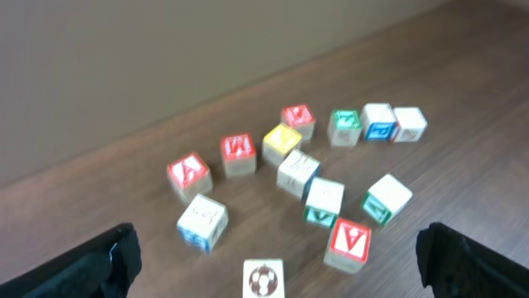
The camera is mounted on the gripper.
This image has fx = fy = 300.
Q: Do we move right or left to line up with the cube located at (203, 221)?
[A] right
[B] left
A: B
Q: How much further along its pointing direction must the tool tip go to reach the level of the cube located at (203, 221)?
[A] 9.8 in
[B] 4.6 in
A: B
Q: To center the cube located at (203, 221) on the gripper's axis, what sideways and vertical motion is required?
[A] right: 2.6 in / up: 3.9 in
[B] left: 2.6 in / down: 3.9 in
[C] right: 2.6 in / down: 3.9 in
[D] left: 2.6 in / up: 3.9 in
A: B
